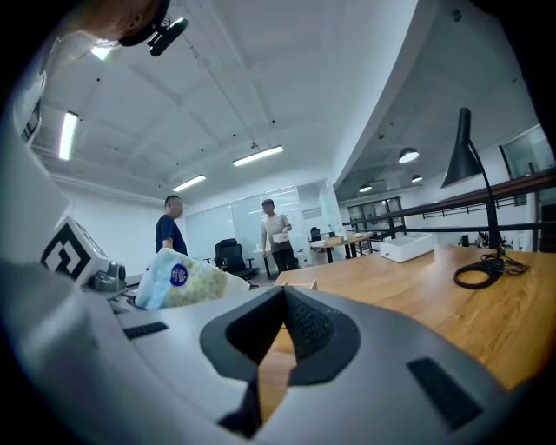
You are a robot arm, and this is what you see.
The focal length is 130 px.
Input: Next, the distance between pixel [260, 155] and pixel [303, 252]. In centimetres, please.
Output: ~275 centimetres
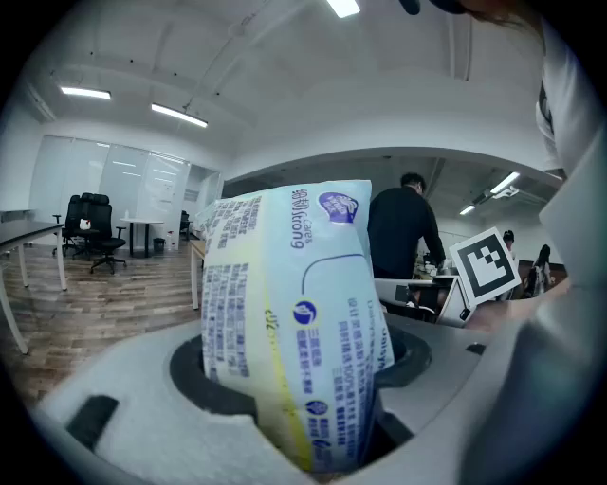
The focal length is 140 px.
Input: Next, the distance between pixel [303, 110] and pixel [219, 178]. In centimetres, please.
Output: ~295 centimetres
